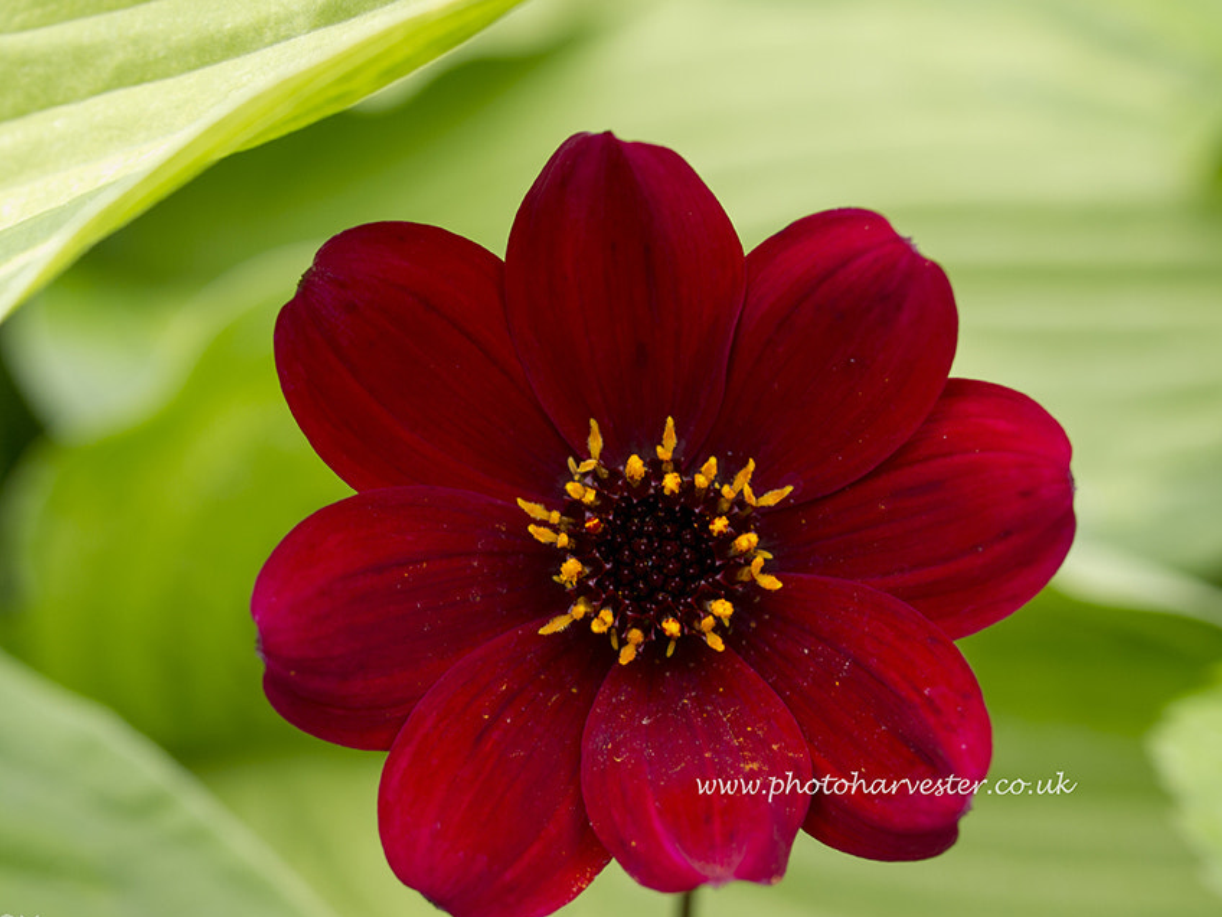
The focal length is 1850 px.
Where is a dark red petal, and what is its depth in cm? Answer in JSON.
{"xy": [624, 293], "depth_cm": 16.4}
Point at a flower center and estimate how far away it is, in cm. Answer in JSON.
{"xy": [654, 548], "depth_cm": 18.1}
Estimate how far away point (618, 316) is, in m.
0.165
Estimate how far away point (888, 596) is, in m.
0.159
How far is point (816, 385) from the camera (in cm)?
16.4
